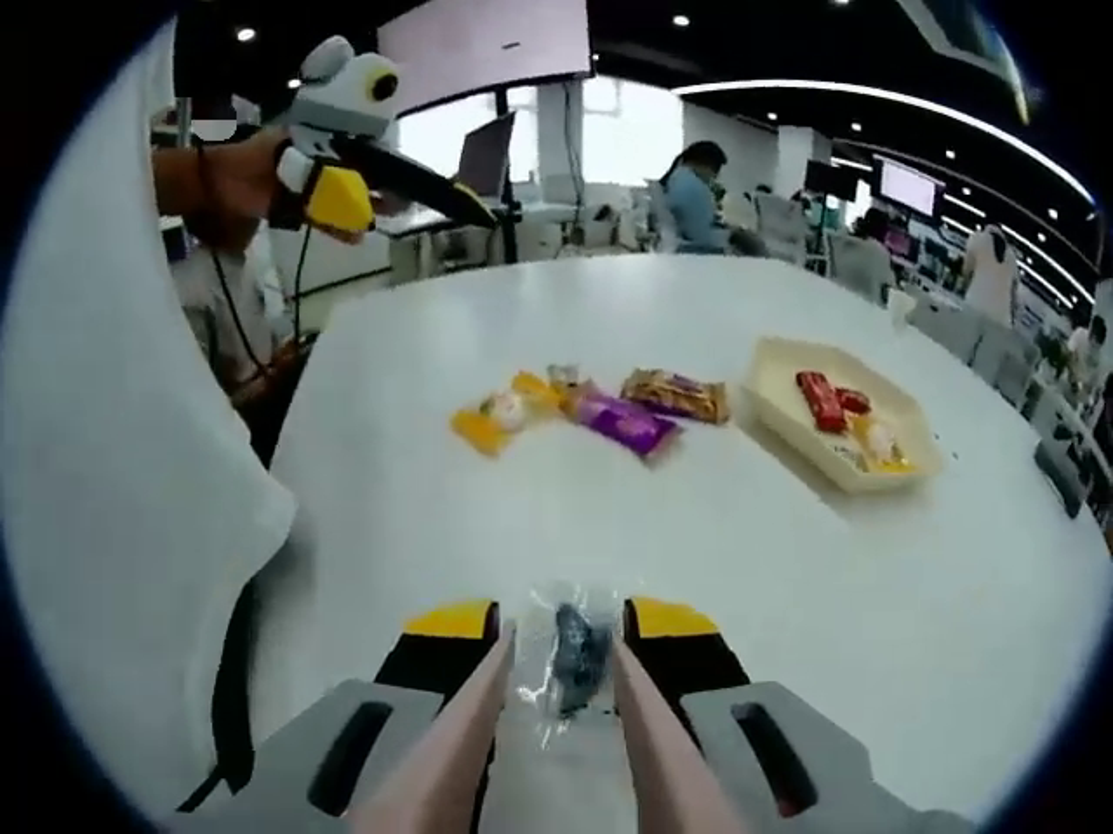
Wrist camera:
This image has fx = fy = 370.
Suppose the pale hexagonal tray seen at (778, 357) gets flicked horizontally so it crosses the whole picture before leaving. Does it go left or right?
=> Left.
Sliding the purple wrapper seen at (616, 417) straight sideways in the image until it meets the red snack bar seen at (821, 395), which direction would it travel: left or right?
=> Right.
To move the view from the purple wrapper over to the red snack bar, should the camera pan right or left?
=> Right.
